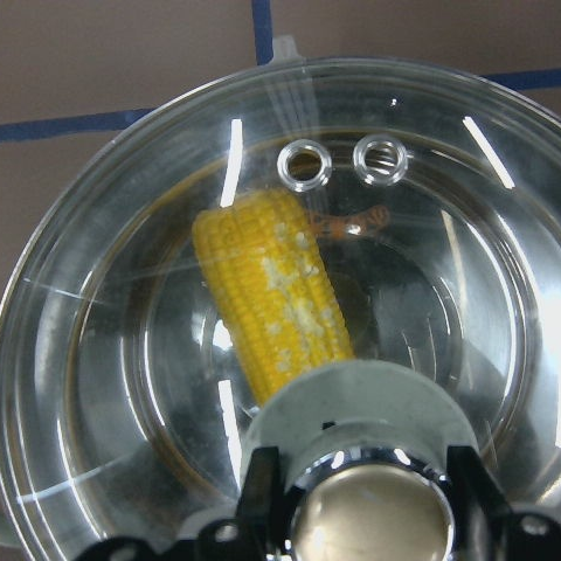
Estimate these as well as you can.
(1) Which side would I find the pot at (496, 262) on relative to my fingers, left or right?
A: left B: right
Solution: B
(2) Let me know the depth of the pot.
A: 46.5 cm B: 24.4 cm
Solution: B
(3) For alignment with the pot, how much vertical motion in the tool frame does the gripper need?
A: down 5.9 cm B: up 5.9 cm
Solution: B
